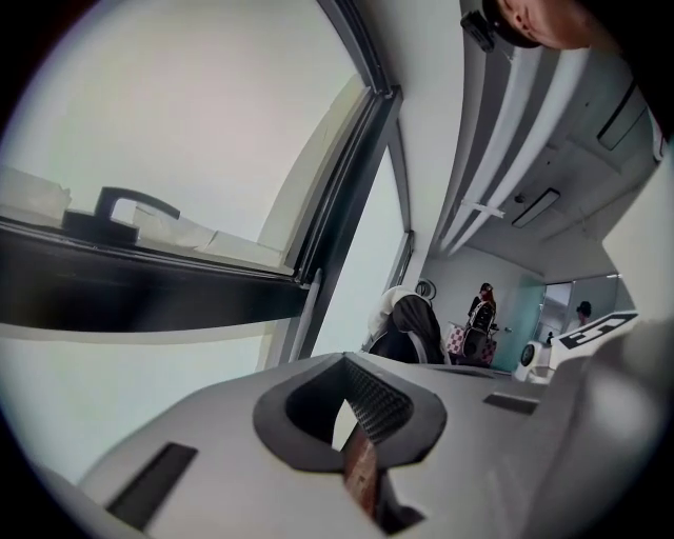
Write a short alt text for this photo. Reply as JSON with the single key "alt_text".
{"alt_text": "Fisheye view from a gripper beside a large dark-framed window in a room with pipes along the ceiling"}
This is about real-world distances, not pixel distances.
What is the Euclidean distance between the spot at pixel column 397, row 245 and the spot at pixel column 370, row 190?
Around 154.6 centimetres
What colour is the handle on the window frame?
Black
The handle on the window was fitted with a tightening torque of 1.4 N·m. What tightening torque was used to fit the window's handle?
1.4 N·m
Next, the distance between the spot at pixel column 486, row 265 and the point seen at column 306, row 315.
Around 407.4 centimetres
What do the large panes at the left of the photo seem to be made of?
Glass
